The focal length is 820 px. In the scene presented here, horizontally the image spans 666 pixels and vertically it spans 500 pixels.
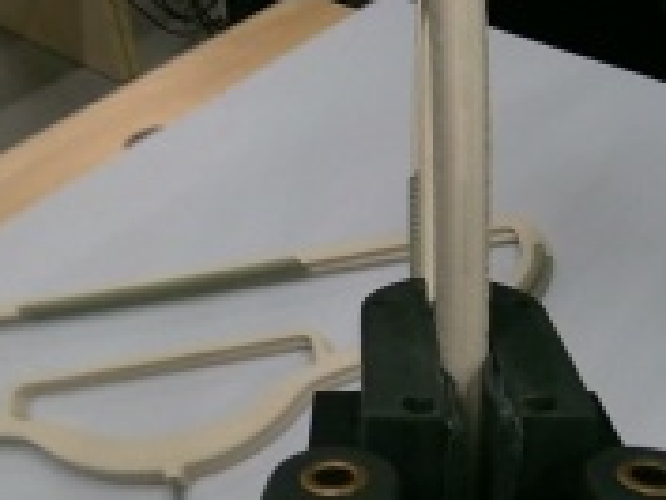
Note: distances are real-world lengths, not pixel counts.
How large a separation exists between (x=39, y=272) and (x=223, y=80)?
25.4 centimetres

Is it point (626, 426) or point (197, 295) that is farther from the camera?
point (197, 295)

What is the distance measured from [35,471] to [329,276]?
17.8 cm

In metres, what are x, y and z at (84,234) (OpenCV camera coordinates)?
(-0.146, -0.008, 0.488)

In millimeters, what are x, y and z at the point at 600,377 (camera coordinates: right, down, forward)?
(129, 62, 385)

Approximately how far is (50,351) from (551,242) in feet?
0.908

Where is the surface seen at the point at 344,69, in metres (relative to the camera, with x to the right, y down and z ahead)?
(0.009, -0.133, 0.617)

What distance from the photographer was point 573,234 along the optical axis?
465mm

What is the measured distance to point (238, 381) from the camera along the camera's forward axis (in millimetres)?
397

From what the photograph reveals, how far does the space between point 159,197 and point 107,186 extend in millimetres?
38

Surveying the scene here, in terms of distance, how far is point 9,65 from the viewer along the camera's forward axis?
6.343 ft

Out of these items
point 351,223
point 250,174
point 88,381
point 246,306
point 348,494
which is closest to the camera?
point 348,494

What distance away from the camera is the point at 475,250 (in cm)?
8.1

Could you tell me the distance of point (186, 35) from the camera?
1.927 meters

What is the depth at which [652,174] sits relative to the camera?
503 millimetres

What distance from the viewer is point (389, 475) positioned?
0.224 feet

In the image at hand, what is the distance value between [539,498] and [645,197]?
0.450 metres

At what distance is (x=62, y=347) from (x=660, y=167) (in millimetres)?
369

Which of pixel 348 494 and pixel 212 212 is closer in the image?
pixel 348 494

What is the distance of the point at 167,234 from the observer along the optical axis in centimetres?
48.4

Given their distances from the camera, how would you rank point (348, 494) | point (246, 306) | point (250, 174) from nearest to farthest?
point (348, 494), point (246, 306), point (250, 174)

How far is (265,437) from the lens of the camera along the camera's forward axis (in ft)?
1.207
